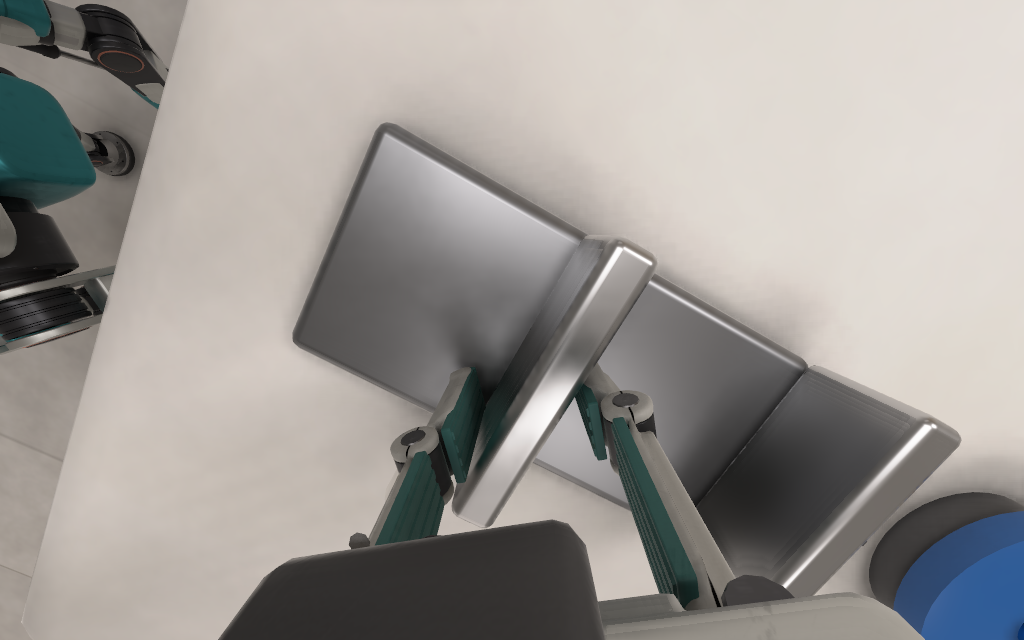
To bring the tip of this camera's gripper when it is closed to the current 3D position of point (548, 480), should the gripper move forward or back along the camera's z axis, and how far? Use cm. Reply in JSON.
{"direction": "forward", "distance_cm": 6.7}

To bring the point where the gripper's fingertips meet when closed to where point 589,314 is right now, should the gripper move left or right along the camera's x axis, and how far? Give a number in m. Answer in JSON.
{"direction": "right", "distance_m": 0.021}

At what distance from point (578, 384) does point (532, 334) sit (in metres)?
0.044

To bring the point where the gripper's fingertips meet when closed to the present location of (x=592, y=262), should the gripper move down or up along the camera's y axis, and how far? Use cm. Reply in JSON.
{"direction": "up", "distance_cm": 5.6}

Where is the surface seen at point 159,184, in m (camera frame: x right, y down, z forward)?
(-0.197, -0.076, 0.201)

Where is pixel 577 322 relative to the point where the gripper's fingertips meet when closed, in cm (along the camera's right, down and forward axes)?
(1.7, -3.5, -4.3)

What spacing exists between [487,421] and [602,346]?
6.9 centimetres

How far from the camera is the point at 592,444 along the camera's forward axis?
5.28 inches

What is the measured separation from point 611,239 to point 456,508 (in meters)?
0.121

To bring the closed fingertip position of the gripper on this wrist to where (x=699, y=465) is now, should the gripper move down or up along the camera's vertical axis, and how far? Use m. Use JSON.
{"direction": "down", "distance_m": 0.048}

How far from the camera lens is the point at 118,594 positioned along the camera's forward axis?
267 millimetres

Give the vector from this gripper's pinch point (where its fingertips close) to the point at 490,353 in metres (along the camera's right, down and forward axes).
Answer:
(-0.017, -0.017, 0.024)

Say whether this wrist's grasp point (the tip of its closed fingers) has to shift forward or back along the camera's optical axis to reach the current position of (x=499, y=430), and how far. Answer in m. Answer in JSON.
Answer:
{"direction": "back", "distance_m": 0.030}

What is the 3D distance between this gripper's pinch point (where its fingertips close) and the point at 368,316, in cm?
9.2

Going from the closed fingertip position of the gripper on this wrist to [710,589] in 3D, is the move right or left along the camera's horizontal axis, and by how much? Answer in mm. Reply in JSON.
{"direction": "right", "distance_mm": 30}

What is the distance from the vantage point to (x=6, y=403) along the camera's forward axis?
1.023 metres

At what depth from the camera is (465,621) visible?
0.026m

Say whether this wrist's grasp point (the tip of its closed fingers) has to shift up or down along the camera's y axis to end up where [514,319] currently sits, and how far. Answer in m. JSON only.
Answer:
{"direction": "up", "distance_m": 0.036}

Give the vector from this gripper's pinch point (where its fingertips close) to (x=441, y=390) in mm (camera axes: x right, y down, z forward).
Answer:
(-45, 4, 29)

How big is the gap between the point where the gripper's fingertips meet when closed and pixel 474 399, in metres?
0.024
